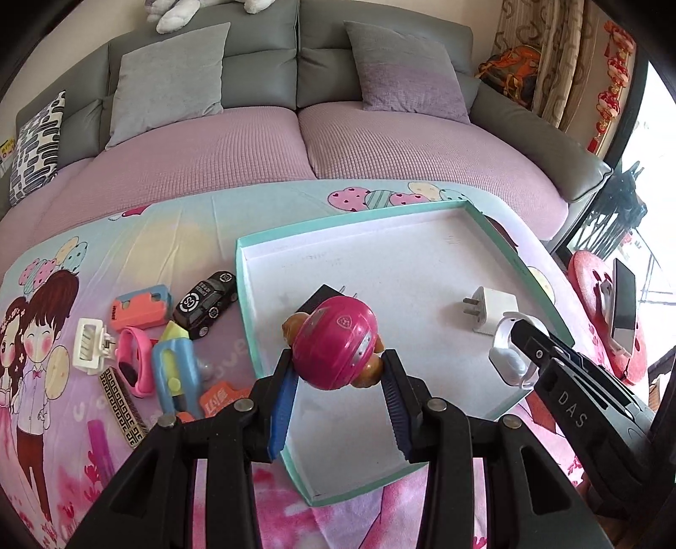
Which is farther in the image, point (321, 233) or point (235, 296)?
point (321, 233)

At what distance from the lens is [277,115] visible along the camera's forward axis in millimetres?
602

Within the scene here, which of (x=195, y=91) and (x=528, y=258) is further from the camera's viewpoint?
(x=195, y=91)

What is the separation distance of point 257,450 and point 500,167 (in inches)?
27.63

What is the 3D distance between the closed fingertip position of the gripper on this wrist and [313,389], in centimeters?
7.1

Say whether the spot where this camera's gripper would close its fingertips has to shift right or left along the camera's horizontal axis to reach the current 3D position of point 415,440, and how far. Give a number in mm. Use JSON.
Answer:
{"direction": "right", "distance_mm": 24}

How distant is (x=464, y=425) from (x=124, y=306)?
0.28 m

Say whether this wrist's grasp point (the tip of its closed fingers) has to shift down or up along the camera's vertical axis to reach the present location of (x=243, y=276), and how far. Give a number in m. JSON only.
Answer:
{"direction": "up", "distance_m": 0.047}

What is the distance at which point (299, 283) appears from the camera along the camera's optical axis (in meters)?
0.24

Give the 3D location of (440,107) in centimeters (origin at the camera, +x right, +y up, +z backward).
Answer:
(33.6, 59.9, -64.2)

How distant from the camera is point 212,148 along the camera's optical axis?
16.50 inches

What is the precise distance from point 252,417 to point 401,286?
200 millimetres

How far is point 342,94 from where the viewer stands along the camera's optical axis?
2.239 feet

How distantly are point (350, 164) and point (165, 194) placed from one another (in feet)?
1.08

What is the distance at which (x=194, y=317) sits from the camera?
19.1 cm

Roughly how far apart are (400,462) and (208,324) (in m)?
0.19

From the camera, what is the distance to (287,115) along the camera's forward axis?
638 millimetres

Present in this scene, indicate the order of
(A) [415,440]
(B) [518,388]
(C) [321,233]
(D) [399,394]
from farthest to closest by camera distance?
(C) [321,233], (B) [518,388], (D) [399,394], (A) [415,440]

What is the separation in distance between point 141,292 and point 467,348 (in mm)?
314

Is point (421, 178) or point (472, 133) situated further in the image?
point (472, 133)

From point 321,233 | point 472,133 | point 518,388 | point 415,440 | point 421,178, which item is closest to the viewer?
point 415,440

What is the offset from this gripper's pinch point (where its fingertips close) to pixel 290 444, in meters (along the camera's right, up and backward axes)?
(-0.033, -0.076, -0.031)

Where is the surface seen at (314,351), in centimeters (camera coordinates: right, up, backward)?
(-0.8, -2.3, -9.7)

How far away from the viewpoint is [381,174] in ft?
1.41

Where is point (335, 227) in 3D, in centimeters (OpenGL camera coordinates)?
(-0.1, 6.6, -26.5)

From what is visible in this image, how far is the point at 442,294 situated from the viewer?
244 mm

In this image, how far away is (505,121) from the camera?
2.225 feet
